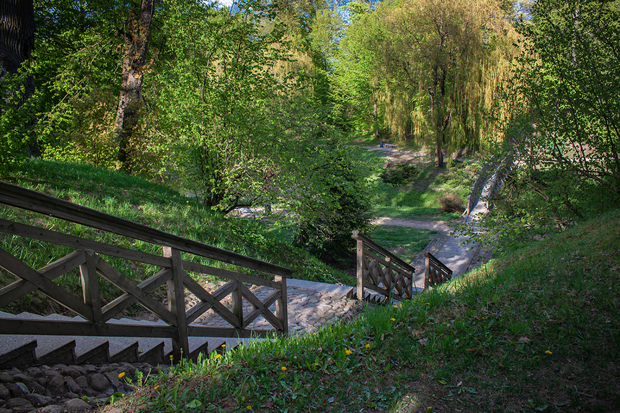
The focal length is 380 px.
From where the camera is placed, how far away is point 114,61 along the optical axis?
15430 mm

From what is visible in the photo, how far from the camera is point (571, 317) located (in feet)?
12.2

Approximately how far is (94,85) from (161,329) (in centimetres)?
1269

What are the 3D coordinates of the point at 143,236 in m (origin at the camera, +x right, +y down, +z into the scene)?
(-1.26, 0.23, 2.92)

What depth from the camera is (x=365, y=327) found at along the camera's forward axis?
3824 millimetres

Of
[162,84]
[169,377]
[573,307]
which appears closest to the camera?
[169,377]

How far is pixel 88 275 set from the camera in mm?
2650

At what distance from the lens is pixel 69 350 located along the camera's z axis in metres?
2.89

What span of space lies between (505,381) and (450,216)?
65.5 feet

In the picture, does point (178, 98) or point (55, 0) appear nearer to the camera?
point (178, 98)

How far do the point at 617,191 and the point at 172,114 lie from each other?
10.4 meters

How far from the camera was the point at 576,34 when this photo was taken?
877 centimetres

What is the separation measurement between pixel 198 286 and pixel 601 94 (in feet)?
30.3

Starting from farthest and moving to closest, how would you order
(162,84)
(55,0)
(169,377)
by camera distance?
(55,0)
(162,84)
(169,377)

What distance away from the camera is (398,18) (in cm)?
2461

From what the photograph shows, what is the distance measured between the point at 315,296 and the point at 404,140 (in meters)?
24.2

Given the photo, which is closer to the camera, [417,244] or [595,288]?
[595,288]

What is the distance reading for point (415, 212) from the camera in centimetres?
2323

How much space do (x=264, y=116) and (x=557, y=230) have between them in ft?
25.2

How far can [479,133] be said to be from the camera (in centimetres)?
2286

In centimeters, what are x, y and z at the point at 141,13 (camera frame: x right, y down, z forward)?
(-514, -589, 1174)

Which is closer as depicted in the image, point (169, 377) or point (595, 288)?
point (169, 377)

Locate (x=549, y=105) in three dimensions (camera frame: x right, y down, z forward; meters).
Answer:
(5.71, -2.41, 9.19)
